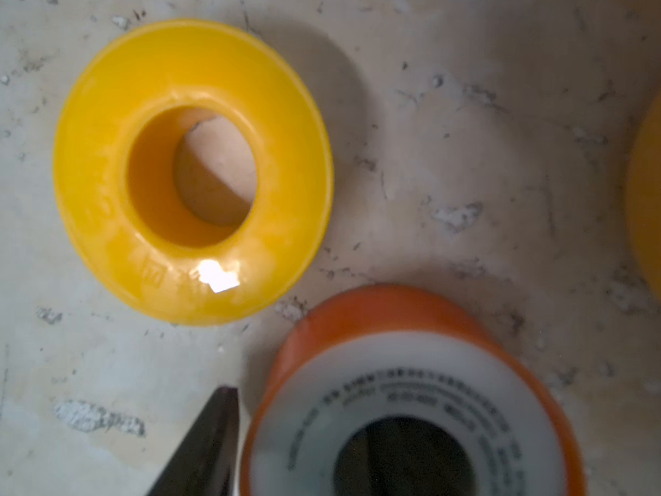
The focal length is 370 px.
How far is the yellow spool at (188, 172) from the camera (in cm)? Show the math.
Real size ≈ 5.6 cm
Edges: (54, 172), (332, 172)
Apparent size = 332 - 54 = 278 px
Depth = focal length · real size / apparent size = 370 · 5.6 / 278 = 7.5 cm
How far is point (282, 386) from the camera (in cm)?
7.3
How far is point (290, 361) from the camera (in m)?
0.079
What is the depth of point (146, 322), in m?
0.101
